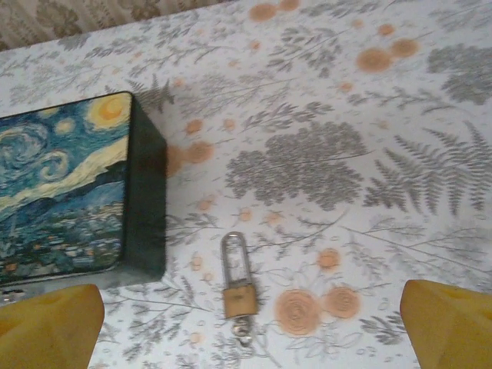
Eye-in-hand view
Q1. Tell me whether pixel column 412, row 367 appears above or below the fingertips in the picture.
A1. below

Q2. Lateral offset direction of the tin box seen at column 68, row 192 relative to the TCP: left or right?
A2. left

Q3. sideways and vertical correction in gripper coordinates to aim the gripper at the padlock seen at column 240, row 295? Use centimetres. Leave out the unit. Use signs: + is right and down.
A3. [-1, 13]

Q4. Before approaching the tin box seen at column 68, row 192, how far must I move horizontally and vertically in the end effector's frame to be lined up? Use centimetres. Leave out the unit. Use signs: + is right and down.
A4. [-16, 4]

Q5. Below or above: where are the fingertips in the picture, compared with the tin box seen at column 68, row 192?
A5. below

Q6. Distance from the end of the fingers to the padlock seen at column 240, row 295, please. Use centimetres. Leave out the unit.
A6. 19

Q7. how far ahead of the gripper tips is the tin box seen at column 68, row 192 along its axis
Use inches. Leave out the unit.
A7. 6

